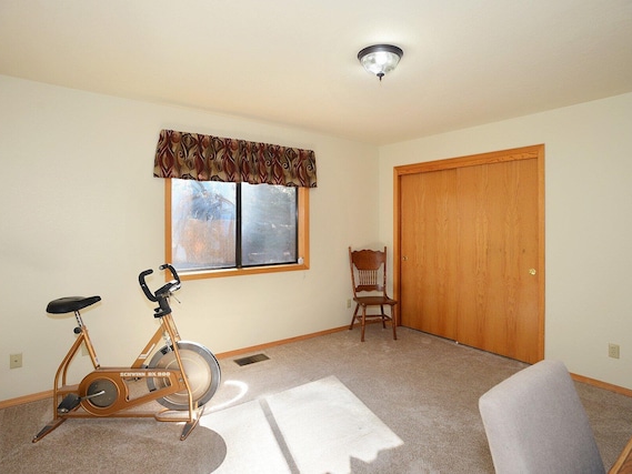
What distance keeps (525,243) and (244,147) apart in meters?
2.95

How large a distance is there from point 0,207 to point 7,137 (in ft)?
1.67

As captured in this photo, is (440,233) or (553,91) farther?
(440,233)

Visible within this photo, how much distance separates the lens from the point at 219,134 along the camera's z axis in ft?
12.2

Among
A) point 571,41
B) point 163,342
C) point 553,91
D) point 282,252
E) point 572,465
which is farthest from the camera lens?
point 282,252

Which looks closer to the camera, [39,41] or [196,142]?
[39,41]

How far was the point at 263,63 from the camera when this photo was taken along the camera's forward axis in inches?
96.7

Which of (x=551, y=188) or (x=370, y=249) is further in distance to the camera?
(x=370, y=249)

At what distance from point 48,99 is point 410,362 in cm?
382

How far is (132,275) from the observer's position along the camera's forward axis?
3.26 metres

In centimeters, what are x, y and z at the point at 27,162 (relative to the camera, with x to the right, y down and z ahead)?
(-215, -55, 281)

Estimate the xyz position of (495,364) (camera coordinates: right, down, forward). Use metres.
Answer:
(1.74, 1.24, 3.57)

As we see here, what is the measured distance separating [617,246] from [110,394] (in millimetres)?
3937

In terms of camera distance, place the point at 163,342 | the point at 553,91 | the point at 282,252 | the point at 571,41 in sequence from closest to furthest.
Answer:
the point at 571,41
the point at 553,91
the point at 163,342
the point at 282,252

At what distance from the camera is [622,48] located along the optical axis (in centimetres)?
217

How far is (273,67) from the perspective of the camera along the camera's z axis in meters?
2.51

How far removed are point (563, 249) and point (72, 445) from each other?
157 inches

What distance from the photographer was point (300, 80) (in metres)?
2.73

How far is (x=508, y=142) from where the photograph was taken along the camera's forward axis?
144 inches

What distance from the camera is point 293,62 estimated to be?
2.43 metres

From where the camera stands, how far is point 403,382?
3177 millimetres

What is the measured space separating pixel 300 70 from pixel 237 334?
8.61 feet

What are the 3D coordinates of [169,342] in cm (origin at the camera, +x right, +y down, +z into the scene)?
(-103, 75, 265)
